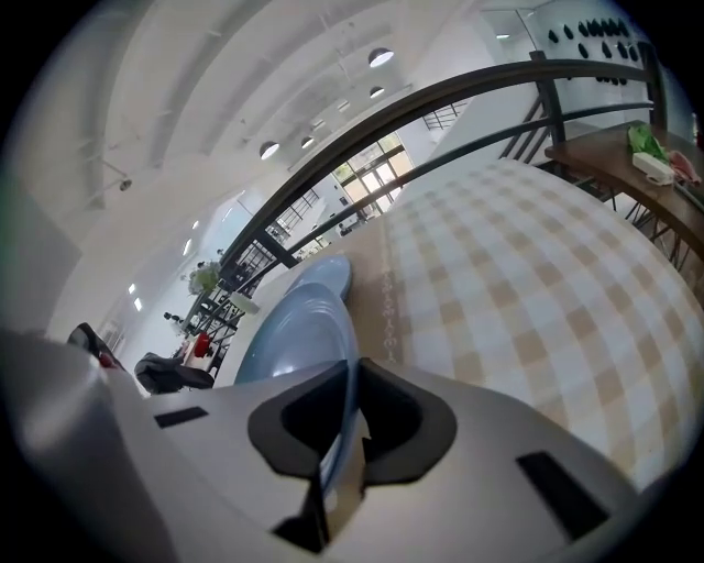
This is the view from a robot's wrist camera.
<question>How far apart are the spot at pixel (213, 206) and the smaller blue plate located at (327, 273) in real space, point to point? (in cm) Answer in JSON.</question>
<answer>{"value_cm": 471.1}</answer>
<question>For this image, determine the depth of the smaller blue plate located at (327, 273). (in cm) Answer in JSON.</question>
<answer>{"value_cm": 43.4}</answer>
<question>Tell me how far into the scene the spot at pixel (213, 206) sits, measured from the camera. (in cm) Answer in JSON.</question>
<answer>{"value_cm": 316.0}</answer>
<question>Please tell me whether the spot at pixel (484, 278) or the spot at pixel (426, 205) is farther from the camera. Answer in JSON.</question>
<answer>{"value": "spot at pixel (426, 205)"}</answer>
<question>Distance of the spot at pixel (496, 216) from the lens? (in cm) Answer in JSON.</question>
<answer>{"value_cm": 23.8}</answer>
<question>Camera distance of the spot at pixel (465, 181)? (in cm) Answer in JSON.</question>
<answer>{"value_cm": 35.9}</answer>
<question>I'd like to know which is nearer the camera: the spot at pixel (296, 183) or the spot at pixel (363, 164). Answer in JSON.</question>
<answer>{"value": "spot at pixel (296, 183)"}</answer>
